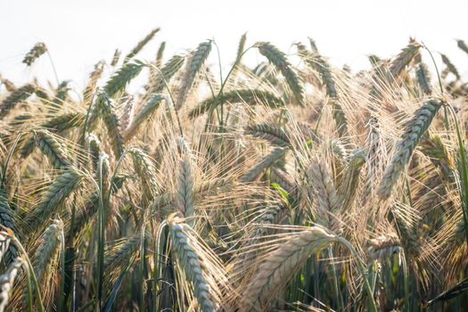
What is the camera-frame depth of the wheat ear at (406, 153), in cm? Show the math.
Edges: (434, 98), (378, 195)
Physical size parallel to the image plane ≈ 36.6 cm
Size in pixels = √((434 - 378)² + (195 - 98)²) = 112 px
Focal length ≈ 620 px
Distance from the camera = focal length × physical size / size in pixels = 620 × 36.6 / 112 = 202.6 cm
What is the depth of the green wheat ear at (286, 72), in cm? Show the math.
Edges: (256, 42), (302, 103)
Physical size parallel to the image plane ≈ 44.7 cm
Size in pixels = √((302 - 256)² + (103 - 42)²) = 76 px
Distance from the camera = focal length × physical size / size in pixels = 620 × 44.7 / 76 = 364.7 cm
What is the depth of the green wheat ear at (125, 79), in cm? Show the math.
Edges: (106, 93), (140, 61)
Physical size parallel to the image plane ≈ 25.4 cm
Size in pixels = √((140 - 106)² + (93 - 61)²) = 47 px
Distance from the camera = focal length × physical size / size in pixels = 620 × 25.4 / 47 = 335.1 cm
